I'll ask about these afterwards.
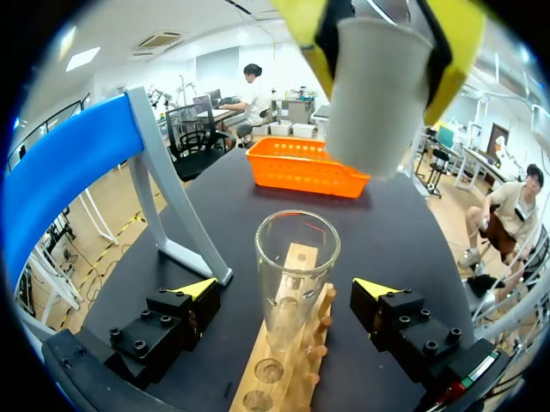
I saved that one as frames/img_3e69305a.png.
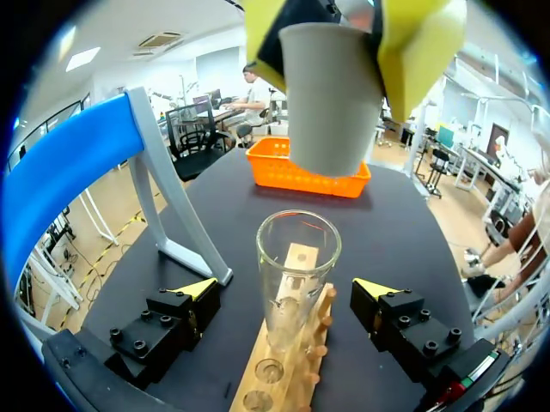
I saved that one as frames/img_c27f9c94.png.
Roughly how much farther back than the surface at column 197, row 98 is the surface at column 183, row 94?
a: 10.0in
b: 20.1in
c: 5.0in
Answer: b
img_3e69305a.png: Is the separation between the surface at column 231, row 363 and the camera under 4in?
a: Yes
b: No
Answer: b
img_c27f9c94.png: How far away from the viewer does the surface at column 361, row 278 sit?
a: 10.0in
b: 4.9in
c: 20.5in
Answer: a
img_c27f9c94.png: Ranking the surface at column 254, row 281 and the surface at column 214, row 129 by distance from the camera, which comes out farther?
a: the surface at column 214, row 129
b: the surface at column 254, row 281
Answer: a
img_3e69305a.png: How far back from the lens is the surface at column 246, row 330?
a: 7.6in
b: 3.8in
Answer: a
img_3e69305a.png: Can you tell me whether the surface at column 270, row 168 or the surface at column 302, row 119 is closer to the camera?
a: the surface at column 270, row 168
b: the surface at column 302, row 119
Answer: a
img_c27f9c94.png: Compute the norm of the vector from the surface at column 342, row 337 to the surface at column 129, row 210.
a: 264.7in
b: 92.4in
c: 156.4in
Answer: b
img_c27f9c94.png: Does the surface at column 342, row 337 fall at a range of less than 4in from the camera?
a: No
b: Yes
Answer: a
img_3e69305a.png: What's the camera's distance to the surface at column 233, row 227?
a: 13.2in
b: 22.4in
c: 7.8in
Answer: a
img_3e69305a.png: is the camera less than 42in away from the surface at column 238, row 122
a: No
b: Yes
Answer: a
